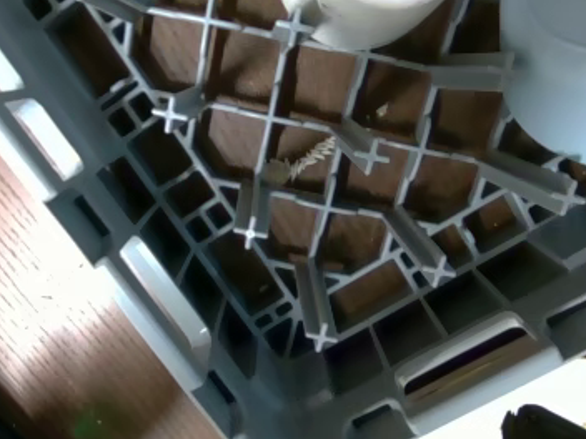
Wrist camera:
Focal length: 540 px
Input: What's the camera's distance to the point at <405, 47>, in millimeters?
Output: 272 mm
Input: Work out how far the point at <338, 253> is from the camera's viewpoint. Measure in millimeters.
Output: 302 mm
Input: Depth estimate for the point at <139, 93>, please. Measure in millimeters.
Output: 266 mm
